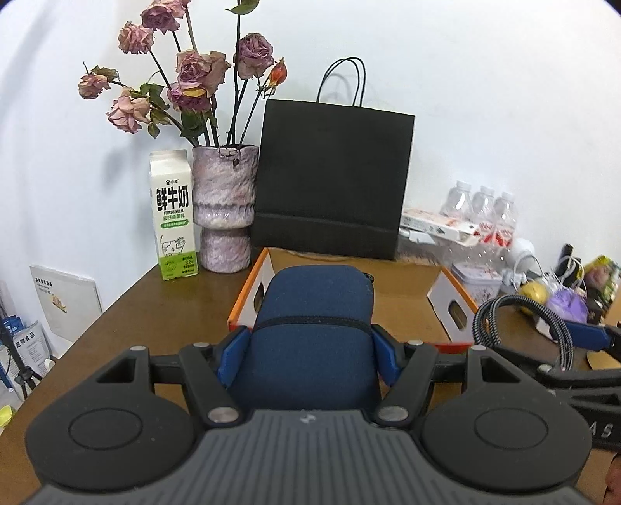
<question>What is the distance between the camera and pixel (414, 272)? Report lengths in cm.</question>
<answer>about 50.4 cm</answer>
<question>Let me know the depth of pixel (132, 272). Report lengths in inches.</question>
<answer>about 28.0 in</answer>
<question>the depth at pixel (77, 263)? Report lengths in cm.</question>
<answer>about 72.0 cm</answer>
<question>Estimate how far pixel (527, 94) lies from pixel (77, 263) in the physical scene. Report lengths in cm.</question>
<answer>about 135.1 cm</answer>
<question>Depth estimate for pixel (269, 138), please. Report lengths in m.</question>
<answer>about 0.455 m</answer>
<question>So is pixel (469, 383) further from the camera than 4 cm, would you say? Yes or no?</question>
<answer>yes</answer>
